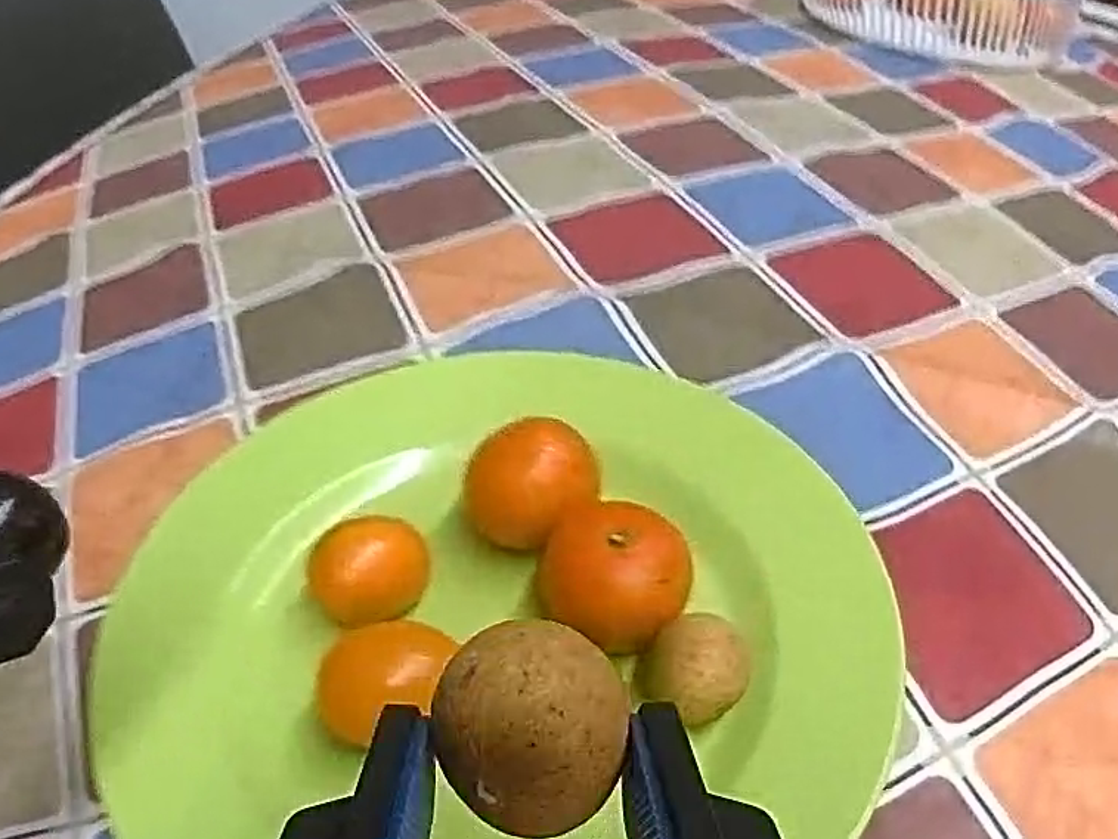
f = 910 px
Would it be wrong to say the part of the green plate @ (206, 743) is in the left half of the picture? No
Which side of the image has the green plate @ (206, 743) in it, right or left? Left
